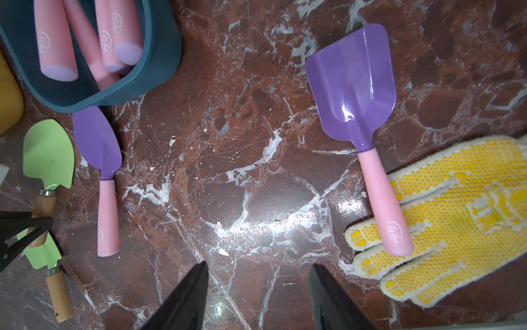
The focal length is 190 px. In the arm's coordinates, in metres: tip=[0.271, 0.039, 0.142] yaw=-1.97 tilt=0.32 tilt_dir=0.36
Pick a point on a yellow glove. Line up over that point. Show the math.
Yellow glove: pixel (462, 191)
Where the gripper would land: (283, 182)
Offset right in the image ≈ 0.174 m
Offset up in the image ≈ 0.008 m (measured in the arm's xy plane; from this camera angle, the point appears below the landing spot)
Image right, in the arm's axes = (cos(yaw), sin(yaw)) = (cos(-1.97), sin(-1.97)) = (-0.389, -0.921)
Image up, in the arm's axes = (-sin(yaw), cos(yaw)) = (0.921, -0.389)
Move = offset right · image right + offset up · image up = 0.174 · (-0.389, -0.921) + 0.008 · (0.921, -0.389) = (-0.060, -0.163) m
New position = tip + move = (0.271, 0.039) + (-0.060, -0.163) = (0.211, -0.124) m
Distance to move = √((-0.060)² + (-0.163)²) = 0.174 m
Lined up already (within 0.02 m)? 0.174 ≥ 0.02, so no
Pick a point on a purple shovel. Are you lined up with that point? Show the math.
Purple shovel: pixel (97, 145)
Where the gripper would land: (283, 182)
Offset right in the image ≈ -0.267 m
Offset up in the image ≈ 0.034 m
Image right, in the arm's axes = (cos(yaw), sin(yaw)) = (cos(-1.97), sin(-1.97)) = (-0.389, -0.921)
Image up, in the arm's axes = (-sin(yaw), cos(yaw)) = (0.921, -0.389)
Move = offset right · image right + offset up · image up = -0.267 · (-0.389, -0.921) + 0.034 · (0.921, -0.389) = (0.135, 0.233) m
New position = tip + move = (0.271, 0.039) + (0.135, 0.233) = (0.406, 0.272) m
Distance to move = √(0.135² + 0.233²) = 0.269 m
Lined up (within 0.02 m)? 0.269 ≥ 0.02, so no
